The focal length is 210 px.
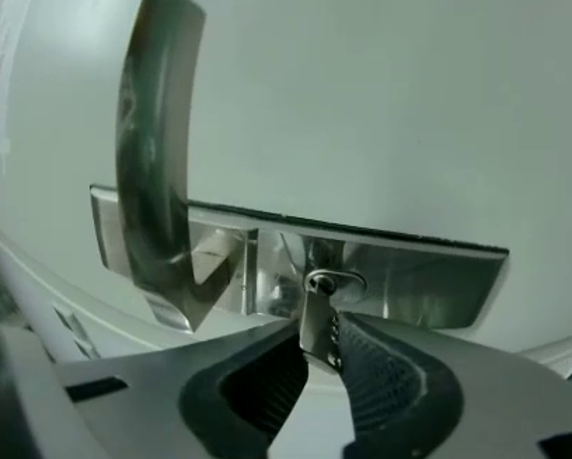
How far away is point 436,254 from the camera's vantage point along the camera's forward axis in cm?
11.8

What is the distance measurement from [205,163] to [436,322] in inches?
8.25

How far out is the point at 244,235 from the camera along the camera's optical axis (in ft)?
0.466

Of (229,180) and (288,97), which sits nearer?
(288,97)

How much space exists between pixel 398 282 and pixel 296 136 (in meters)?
0.119

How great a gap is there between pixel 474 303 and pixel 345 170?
0.506 feet

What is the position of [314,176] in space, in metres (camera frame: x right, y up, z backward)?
(0.017, 0.032, -0.122)

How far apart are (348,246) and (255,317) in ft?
0.303

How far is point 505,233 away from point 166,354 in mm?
214

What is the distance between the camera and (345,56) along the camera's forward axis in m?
0.093

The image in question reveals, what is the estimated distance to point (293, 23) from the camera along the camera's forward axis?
9.1cm

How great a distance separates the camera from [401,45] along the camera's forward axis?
83 millimetres

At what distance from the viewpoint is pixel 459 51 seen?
7.5 cm

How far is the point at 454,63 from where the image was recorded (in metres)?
0.079

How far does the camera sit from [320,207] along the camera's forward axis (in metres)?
0.129

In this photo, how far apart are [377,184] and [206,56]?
0.133 m

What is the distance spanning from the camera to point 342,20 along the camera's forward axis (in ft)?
0.279

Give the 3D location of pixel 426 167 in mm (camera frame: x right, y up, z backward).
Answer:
(84, 37, -107)

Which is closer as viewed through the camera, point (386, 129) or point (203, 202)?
point (386, 129)

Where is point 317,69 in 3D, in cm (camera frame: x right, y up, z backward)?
(1.5, 8.9, -9.9)
